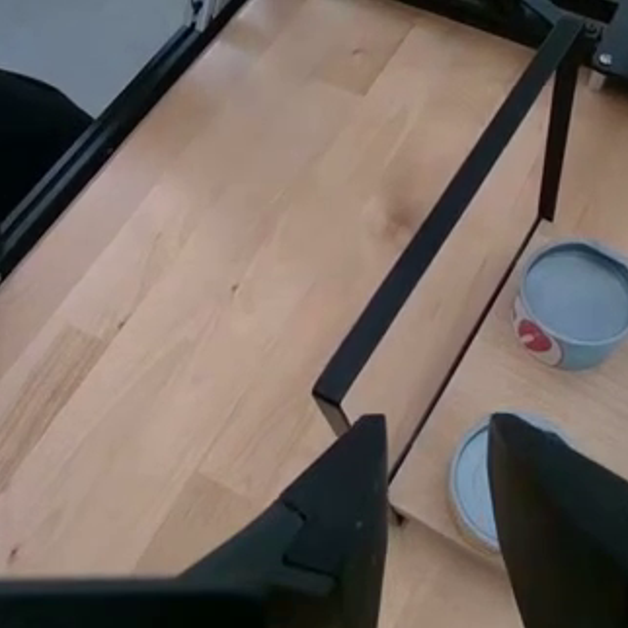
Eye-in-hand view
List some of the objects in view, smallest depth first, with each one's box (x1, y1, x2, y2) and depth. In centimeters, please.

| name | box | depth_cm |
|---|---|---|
| black metal frame | [312, 12, 595, 433] | 25.3 |
| blue-gray round cup | [449, 412, 571, 554] | 28.4 |

